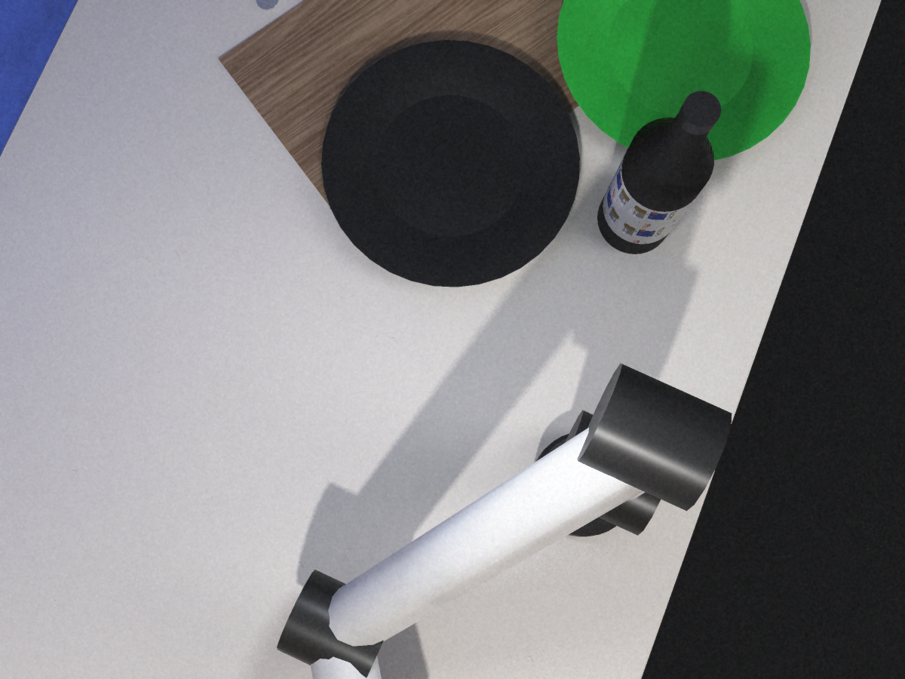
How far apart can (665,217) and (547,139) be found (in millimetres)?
192

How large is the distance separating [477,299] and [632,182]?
0.750 feet

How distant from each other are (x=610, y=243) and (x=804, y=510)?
105.3 centimetres

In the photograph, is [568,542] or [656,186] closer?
[656,186]

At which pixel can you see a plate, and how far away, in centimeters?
[450,163], 120.7 centimeters

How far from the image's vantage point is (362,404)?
1.165m

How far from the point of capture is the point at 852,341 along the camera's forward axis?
2114 mm

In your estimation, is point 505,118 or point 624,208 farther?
point 505,118

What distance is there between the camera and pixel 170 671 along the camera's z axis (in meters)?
1.113

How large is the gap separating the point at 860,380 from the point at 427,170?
120.2cm

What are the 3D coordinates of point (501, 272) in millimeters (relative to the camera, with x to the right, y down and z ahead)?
(49, -67, 1175)

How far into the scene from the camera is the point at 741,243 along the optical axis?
120.5 cm

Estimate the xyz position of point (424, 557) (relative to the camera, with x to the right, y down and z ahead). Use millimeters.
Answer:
(-23, 174, 933)

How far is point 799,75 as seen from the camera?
3.996 ft

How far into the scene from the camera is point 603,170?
47.87 inches

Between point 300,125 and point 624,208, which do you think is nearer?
point 624,208

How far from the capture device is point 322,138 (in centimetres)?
121.2

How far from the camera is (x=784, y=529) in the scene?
2049mm
